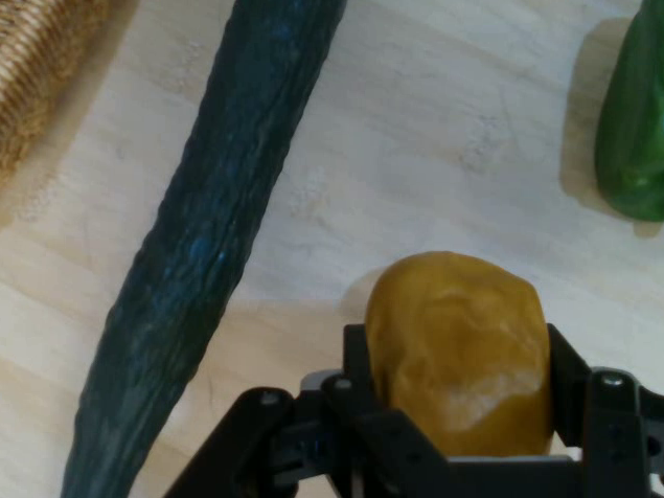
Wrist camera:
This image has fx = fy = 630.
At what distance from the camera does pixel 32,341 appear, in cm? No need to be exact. 23
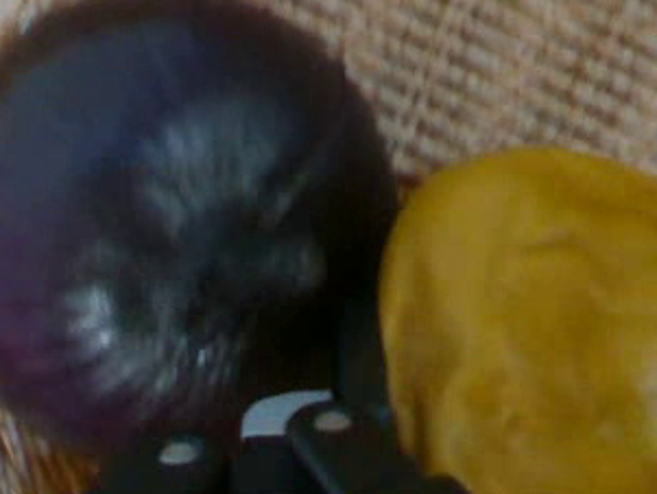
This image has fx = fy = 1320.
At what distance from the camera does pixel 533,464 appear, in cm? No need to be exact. 15
